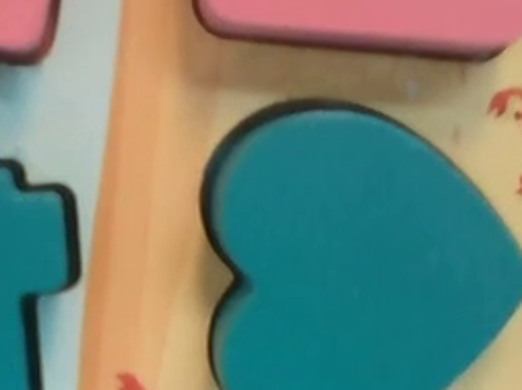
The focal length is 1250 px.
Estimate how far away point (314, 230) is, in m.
0.133
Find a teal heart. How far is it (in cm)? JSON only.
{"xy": [355, 279], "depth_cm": 13.4}
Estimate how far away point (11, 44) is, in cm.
13.1
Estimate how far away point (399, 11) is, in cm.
12.9
